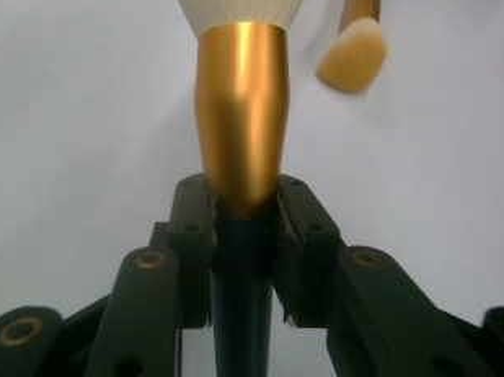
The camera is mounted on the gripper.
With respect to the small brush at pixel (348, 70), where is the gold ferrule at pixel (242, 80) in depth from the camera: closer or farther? closer
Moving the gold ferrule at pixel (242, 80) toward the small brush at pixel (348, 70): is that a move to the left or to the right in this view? right
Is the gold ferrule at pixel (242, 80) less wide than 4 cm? Yes.
